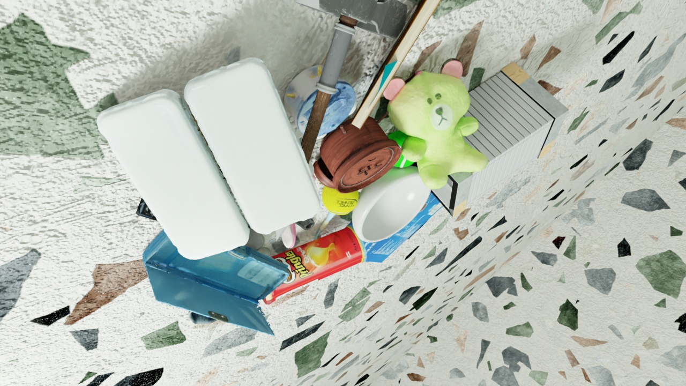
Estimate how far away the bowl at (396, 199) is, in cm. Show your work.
Opposite edges: (353, 229), (422, 180)
Actual span parallel to the image plane ≈ 16.1 cm
Span in pixels = √((422 - 353)² + (229 - 180)²) = 85 px
Focal length ≈ 490 px
Depth = focal length · actual span / span in pixels = 490 · 16.1 / 85 = 92.8 cm
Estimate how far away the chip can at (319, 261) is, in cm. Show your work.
Opposite edges: (263, 299), (363, 253)
Actual span parallel to the image plane ≈ 21.4 cm
Span in pixels = √((363 - 263)² + (299 - 253)²) = 110 px
Depth = focal length · actual span / span in pixels = 490 · 21.4 / 110 = 95.3 cm
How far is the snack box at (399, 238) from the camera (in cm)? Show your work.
Opposite edges: (362, 257), (441, 205)
Actual span parallel to the image plane ≈ 21.6 cm
Span in pixels = √((441 - 362)² + (257 - 205)²) = 95 px
Depth = focal length · actual span / span in pixels = 490 · 21.6 / 95 = 111.4 cm
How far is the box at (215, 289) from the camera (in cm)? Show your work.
Opposite edges: (146, 248), (279, 285)
Actual span parallel to the image plane ≈ 21.2 cm
Span in pixels = √((279 - 146)² + (285 - 248)²) = 138 px
Depth = focal length · actual span / span in pixels = 490 · 21.2 / 138 = 75.3 cm
